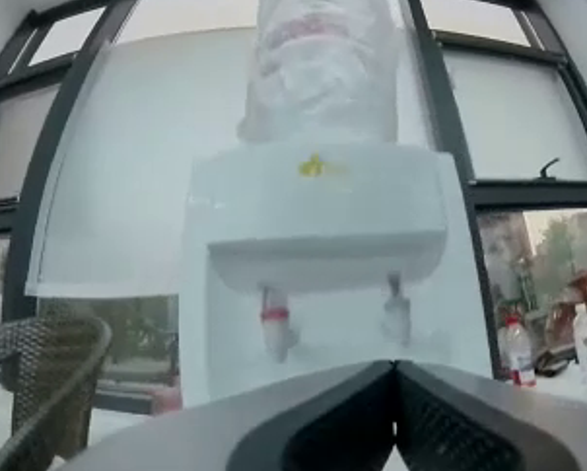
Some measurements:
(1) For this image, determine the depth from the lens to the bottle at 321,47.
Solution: 39.3 cm
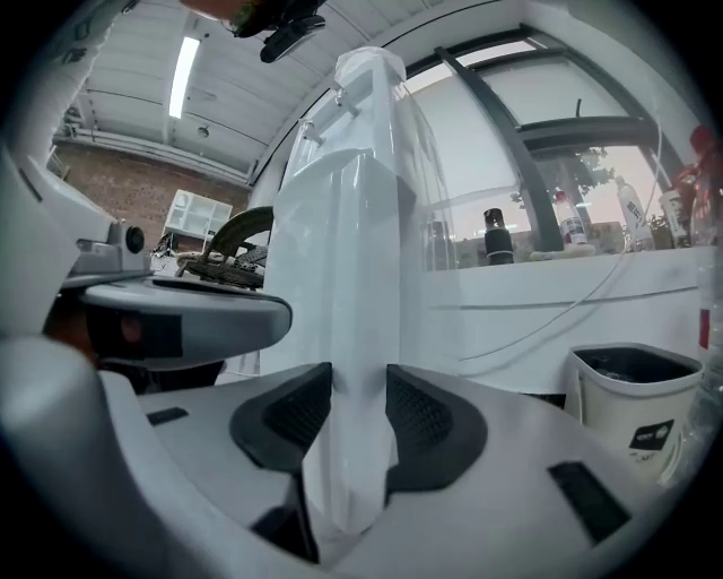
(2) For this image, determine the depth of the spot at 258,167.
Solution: 253.6 cm
